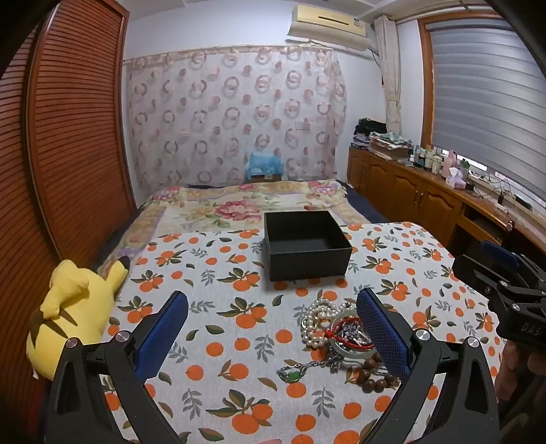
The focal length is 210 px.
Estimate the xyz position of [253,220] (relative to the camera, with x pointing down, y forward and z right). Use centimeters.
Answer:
(-6.5, 109.7, -10.3)

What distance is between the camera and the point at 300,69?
1659 mm

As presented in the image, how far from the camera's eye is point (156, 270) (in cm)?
33.8

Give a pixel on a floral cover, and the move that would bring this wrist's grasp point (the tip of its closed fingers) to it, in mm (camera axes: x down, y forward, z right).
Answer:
[246,205], offset (-204, 1150, -162)

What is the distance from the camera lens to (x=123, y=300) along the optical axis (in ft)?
0.89

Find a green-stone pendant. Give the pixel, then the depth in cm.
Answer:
[290, 375], 19.1 cm

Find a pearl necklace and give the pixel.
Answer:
(316, 319)

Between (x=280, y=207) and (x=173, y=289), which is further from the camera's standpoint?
(x=280, y=207)

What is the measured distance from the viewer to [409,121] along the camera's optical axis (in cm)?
160.3

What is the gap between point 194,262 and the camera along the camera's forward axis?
0.36 metres

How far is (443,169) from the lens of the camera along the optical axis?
1.20 meters

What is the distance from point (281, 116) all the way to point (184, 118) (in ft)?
3.24

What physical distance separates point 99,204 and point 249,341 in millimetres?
1025

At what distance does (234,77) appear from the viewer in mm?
1624

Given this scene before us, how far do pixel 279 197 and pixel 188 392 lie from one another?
4.201 feet

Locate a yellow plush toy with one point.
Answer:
(73, 309)

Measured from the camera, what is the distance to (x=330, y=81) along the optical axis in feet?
5.73

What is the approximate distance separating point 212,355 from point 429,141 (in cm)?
227.3

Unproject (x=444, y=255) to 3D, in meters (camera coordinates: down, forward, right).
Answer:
(0.053, 0.367, 0.401)

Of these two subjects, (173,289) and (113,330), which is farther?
(173,289)

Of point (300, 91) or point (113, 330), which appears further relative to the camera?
point (300, 91)
